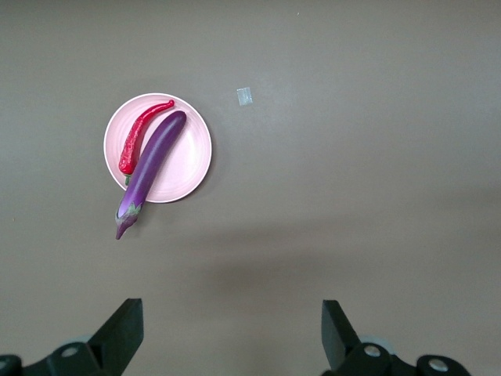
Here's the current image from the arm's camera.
Along where the gripper points, the separation between its tips and the pink plate at <185, 168> is 413 mm.
To be level with the purple eggplant at <164, 137>, the gripper must still advance 379 mm.
Aligning the TCP with the purple eggplant at <164, 137> requires a shift to the left.
Lining the jaws up with the pink plate at <185, 168> requires a translation of 118 mm left and 70 mm up.
To line up on the purple eggplant at <164, 137>, the camera view shows the gripper should go up.
